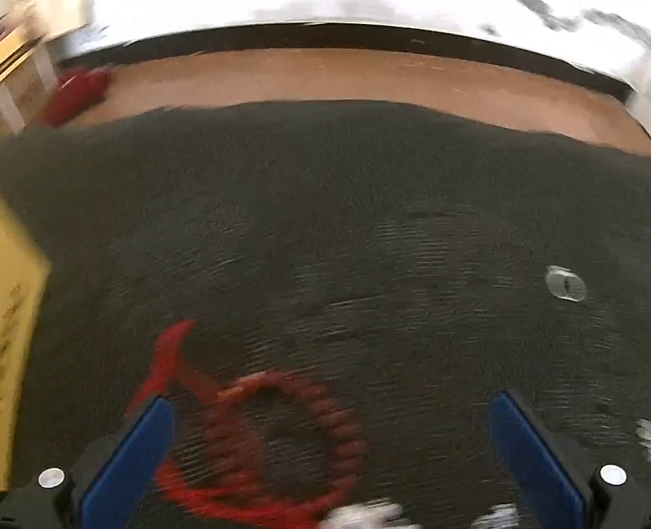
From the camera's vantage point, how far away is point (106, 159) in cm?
23.6

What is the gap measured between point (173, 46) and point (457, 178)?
1.404m

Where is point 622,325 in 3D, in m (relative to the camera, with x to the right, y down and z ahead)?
(0.169, 0.032, 0.170)

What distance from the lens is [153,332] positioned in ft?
0.538

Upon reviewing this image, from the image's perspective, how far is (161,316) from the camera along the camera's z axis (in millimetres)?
169

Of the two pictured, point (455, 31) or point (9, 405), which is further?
point (455, 31)

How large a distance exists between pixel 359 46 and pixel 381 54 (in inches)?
3.24

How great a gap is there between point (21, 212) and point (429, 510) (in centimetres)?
30.1

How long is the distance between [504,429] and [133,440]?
0.320 ft

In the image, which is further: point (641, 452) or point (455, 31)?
point (455, 31)

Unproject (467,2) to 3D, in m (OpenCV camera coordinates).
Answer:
(0.497, -0.936, 1.079)

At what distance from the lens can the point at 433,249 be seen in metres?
0.194

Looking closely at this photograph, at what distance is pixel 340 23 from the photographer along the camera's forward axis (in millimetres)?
1175

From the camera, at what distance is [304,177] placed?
222mm

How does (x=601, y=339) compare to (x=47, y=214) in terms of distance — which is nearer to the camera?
(x=601, y=339)

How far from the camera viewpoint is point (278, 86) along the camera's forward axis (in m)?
1.101

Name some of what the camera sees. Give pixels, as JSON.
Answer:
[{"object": "red bracelet", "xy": [288, 444]}]

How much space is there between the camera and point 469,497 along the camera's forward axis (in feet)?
0.413
